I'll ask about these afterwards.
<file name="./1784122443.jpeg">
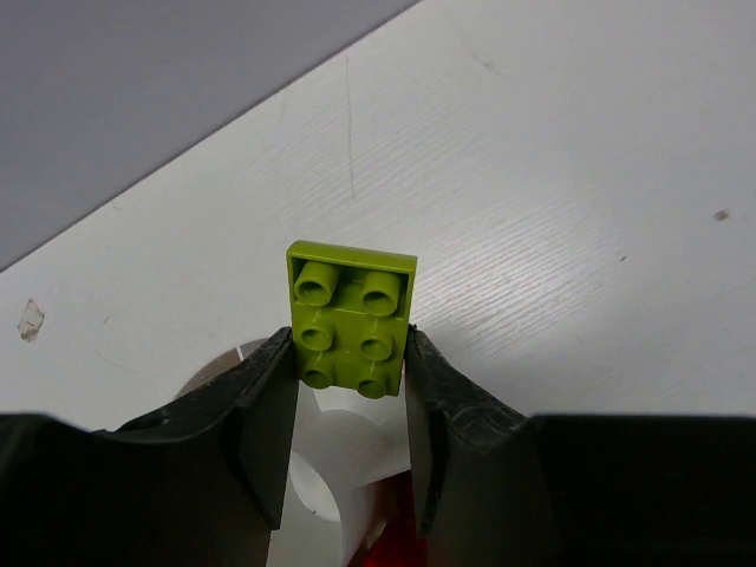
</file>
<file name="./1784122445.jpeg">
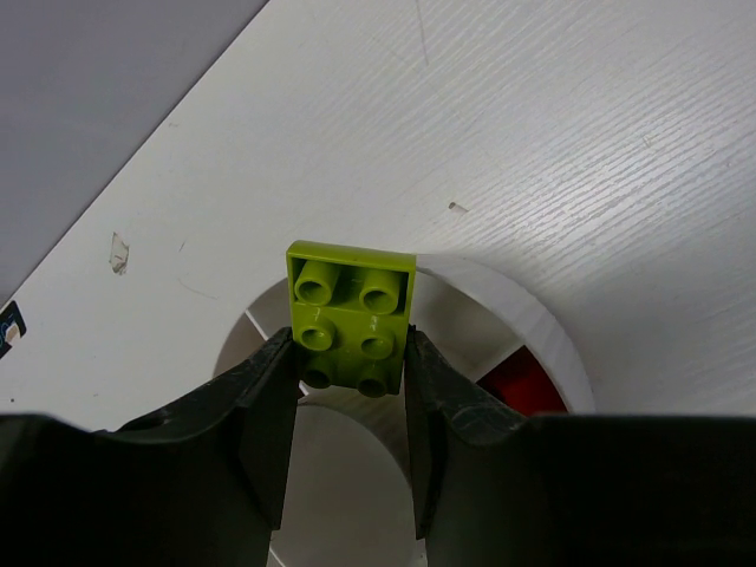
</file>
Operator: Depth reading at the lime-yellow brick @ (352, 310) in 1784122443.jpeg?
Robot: Roughly 12.5cm.
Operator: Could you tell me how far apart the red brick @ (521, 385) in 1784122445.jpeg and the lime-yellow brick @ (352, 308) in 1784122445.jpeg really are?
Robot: Roughly 5.8cm.
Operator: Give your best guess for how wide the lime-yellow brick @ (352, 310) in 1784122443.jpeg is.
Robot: Roughly 3.2cm.
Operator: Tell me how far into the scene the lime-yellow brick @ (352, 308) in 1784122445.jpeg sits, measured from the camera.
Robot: Roughly 12.8cm.
